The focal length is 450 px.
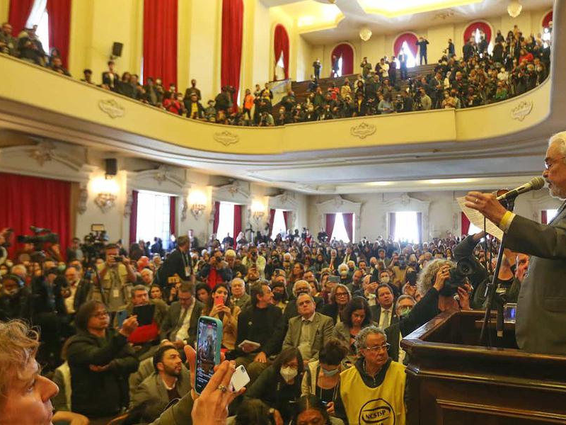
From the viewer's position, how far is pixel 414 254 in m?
9.46

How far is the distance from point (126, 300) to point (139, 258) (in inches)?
87.9

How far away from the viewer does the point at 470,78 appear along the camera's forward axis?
28.6 ft

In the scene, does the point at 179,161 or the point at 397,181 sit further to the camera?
the point at 397,181

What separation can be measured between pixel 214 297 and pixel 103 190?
285 inches

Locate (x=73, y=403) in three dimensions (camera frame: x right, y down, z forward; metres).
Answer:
(-1.39, 1.28, 3.25)

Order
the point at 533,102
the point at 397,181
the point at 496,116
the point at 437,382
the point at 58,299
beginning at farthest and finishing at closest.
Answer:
the point at 397,181 > the point at 496,116 > the point at 533,102 > the point at 58,299 > the point at 437,382

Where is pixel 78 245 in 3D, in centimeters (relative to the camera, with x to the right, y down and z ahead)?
(-392, 64, 940)

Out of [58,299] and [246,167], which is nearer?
[58,299]

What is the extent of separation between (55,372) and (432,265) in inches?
108

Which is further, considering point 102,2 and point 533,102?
point 102,2

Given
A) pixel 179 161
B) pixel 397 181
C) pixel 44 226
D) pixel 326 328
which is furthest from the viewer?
pixel 397 181

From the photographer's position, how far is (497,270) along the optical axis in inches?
47.8

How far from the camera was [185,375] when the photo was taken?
3077 mm

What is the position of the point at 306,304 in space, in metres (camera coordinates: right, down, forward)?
(0.21, 0.79, 3.88)

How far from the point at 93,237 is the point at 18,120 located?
2.29 metres

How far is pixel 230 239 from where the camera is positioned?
44.5 ft

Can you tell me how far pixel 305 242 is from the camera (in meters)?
15.3

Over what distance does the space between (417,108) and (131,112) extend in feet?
17.9

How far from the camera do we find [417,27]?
16818mm

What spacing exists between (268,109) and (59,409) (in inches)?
335

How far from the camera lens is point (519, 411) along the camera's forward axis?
3.29 ft

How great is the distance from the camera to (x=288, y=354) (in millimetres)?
3091
